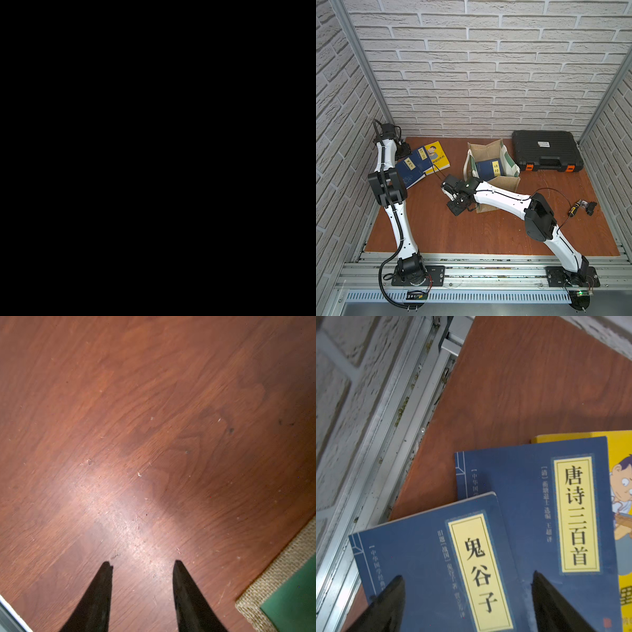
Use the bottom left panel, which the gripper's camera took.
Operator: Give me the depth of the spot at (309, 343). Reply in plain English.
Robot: Estimated at 12.6 cm.
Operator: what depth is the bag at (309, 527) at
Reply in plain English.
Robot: Its depth is about 14.3 cm.
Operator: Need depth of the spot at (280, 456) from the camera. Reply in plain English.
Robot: About 13.8 cm from the camera.
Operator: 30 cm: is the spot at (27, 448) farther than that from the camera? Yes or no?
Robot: No
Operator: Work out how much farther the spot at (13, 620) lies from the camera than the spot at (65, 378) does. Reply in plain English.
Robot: That's about 3.9 cm.
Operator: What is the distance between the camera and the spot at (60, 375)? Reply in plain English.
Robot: Around 13.8 cm.
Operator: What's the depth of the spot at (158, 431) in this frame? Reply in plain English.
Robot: About 14.0 cm from the camera.
